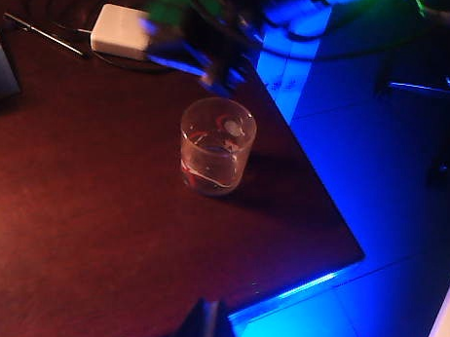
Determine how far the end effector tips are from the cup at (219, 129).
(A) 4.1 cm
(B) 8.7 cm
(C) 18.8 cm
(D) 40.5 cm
D
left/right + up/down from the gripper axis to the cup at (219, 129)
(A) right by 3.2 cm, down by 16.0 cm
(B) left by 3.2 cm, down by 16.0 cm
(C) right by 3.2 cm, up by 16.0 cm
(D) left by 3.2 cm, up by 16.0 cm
B
